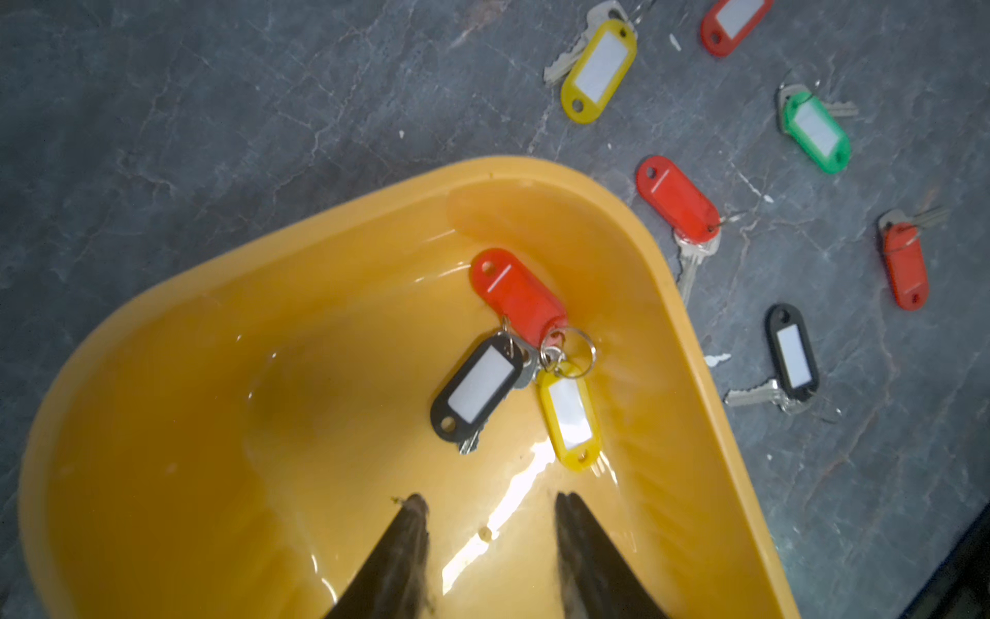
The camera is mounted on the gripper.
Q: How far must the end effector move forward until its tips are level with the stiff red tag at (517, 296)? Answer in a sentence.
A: Ignoring sideways offset, the stiff red tag at (517, 296) is ahead of the fingertips along the gripper's pointing direction by 75 mm.
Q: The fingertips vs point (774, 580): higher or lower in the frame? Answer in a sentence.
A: In the frame, the fingertips appear higher than point (774, 580).
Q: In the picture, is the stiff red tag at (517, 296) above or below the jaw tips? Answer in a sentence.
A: In the picture, the stiff red tag at (517, 296) is above the jaw tips.
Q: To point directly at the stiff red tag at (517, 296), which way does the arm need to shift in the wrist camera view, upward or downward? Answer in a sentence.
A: In my own camera frame, to point at the stiff red tag at (517, 296) I have to go up.
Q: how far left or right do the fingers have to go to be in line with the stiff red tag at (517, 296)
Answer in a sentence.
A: The arm's lateral step to align the jaws with the stiff red tag at (517, 296) is 11 mm to the right.
